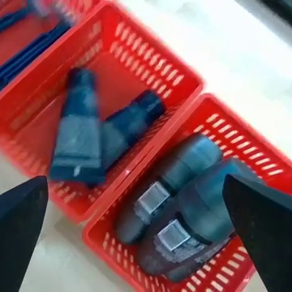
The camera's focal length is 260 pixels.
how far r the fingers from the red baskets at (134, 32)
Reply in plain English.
Straight-line range from the fingertips to the red baskets at (134, 32): 16.7cm.
